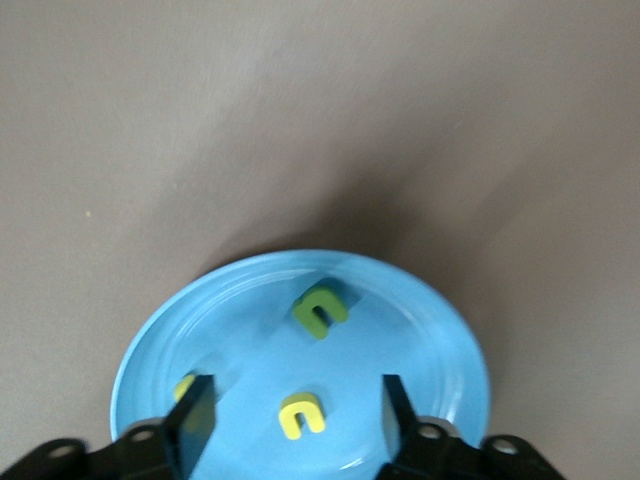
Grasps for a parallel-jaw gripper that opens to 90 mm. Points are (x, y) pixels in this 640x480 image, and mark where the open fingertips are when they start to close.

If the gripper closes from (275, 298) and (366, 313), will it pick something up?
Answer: Yes

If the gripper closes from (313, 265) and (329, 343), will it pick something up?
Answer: No

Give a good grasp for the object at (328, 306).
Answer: [[278, 297], [363, 315]]

